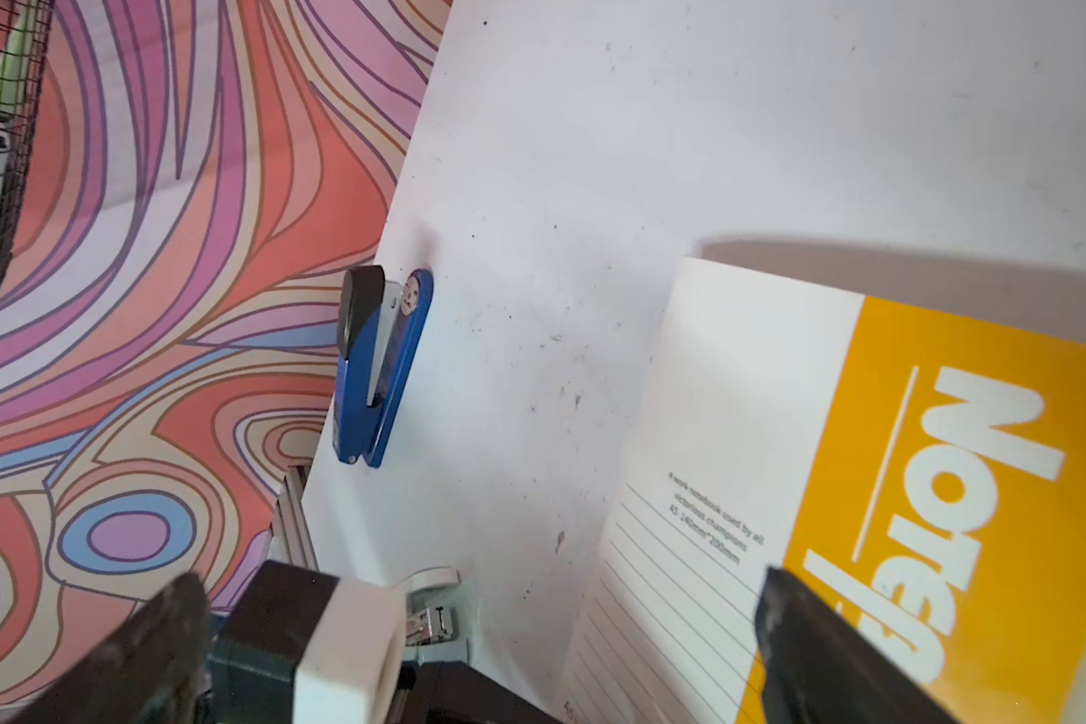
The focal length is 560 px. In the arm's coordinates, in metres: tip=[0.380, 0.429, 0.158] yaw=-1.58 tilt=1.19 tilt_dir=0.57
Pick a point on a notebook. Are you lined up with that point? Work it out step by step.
Notebook: at (946, 463)
Going straight down, the gripper lands at: (866, 587)
Offset right in the picture ≈ 0.029 m
Offset up in the picture ≈ 0.030 m
Picture right, in the arm's axes = (cos(yaw), sin(yaw)) = (cos(-1.58), sin(-1.58)) = (-0.009, -1.000)
Picture up, in the arm's axes = (-sin(yaw), cos(yaw)) = (1.000, -0.009)
Move = offset right * picture right + offset up * picture up = 0.029 * (-0.009, -1.000) + 0.030 * (1.000, -0.009) = (0.030, -0.029) m
Target = tip + move = (0.380, 0.429) + (0.030, -0.029) = (0.410, 0.400) m
Length of the move = sqrt(0.030^2 + (-0.029)^2) = 0.042 m
Lined up (within 0.02 m)? 0.042 >= 0.02, so no
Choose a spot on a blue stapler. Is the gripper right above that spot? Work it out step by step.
Blue stapler: at (381, 309)
Going straight down, the gripper lands at: (866, 587)
Offset right in the picture ≈ -0.277 m
Offset up in the picture ≈ 0.163 m
Picture right, in the arm's axes = (cos(yaw), sin(yaw)) = (cos(-1.58), sin(-1.58)) = (-0.009, -1.000)
Picture up, in the arm's axes = (-sin(yaw), cos(yaw)) = (1.000, -0.009)
Move = offset right * picture right + offset up * picture up = -0.277 * (-0.009, -1.000) + 0.163 * (1.000, -0.009) = (0.165, 0.276) m
Target = tip + move = (0.380, 0.429) + (0.165, 0.276) = (0.545, 0.705) m
Length of the move = sqrt(0.165^2 + 0.276^2) = 0.322 m
Lined up (within 0.02 m)? 0.322 >= 0.02, so no
